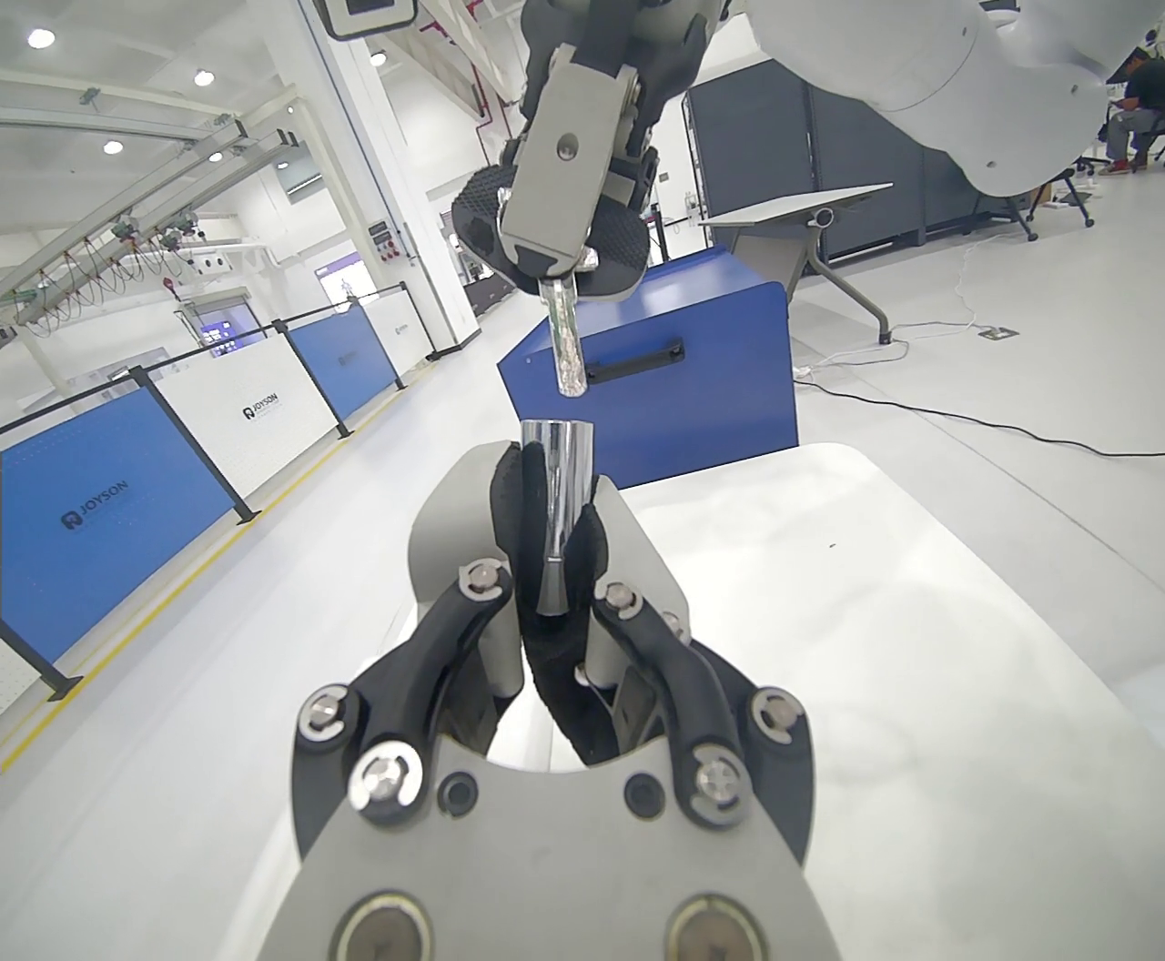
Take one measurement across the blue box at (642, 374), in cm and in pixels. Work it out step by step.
True span ~ 40.0 cm
Edge pixels: (514, 406), (788, 338)
Span in the image = sqrt((788 - 514)**2 + (406 - 338)**2) = 282 px
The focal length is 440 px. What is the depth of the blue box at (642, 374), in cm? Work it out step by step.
Depth = focal length * true span / span in the image = 440 * 40.0 / 282 = 62.4 cm
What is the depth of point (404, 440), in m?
3.460
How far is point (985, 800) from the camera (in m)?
0.224
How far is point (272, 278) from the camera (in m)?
5.638
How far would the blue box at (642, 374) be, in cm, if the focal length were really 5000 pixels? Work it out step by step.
Depth = focal length * true span / span in the image = 5000 * 40.0 / 282 = 709.2 cm
